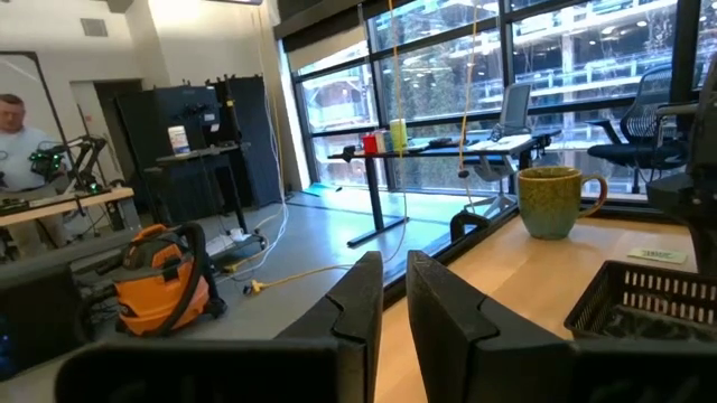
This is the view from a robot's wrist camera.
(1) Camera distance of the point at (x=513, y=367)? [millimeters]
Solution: About 43 mm.
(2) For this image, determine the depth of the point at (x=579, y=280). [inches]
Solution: About 19.6 in.
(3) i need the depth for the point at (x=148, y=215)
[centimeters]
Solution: About 347.6 cm.
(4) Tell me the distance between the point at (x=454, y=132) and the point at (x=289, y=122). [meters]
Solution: About 2.173 m.
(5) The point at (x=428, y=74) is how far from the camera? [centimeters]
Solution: About 351.5 cm.
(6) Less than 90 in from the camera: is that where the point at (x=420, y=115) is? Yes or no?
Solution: No.
